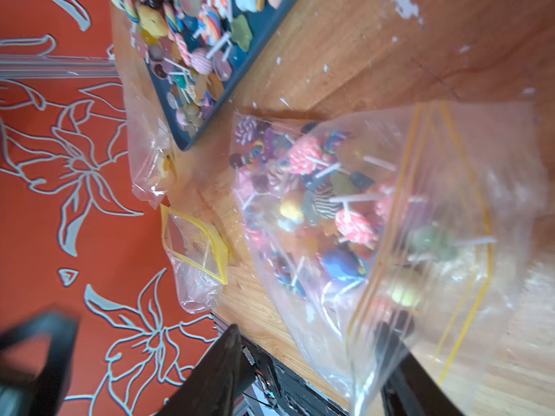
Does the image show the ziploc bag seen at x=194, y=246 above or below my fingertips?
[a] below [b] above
b
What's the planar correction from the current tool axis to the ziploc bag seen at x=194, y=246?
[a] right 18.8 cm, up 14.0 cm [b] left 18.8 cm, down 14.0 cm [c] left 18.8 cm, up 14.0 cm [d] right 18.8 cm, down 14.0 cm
b
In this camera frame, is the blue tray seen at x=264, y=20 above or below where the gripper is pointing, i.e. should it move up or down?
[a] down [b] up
b
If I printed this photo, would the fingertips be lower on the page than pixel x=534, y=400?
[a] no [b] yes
a
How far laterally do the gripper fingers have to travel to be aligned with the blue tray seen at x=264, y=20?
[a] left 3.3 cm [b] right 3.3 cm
a
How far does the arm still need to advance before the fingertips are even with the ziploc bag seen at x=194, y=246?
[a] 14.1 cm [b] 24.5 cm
b
